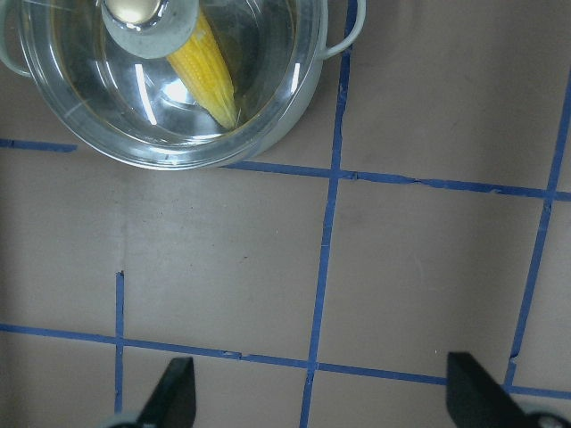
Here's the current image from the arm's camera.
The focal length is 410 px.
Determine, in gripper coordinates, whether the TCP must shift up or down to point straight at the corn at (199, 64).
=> Go up.
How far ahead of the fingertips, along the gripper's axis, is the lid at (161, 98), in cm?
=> 27.4 cm.
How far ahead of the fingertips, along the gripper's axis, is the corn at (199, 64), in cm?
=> 21.6 cm.
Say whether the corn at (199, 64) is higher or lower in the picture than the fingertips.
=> In the picture, the corn at (199, 64) appears higher than the fingertips.
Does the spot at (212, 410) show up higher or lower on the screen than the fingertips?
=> In the shot, the spot at (212, 410) appears lower than the fingertips.
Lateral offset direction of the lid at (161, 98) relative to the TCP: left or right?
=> Left.
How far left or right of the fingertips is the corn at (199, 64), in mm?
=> Looks like 88 mm left.
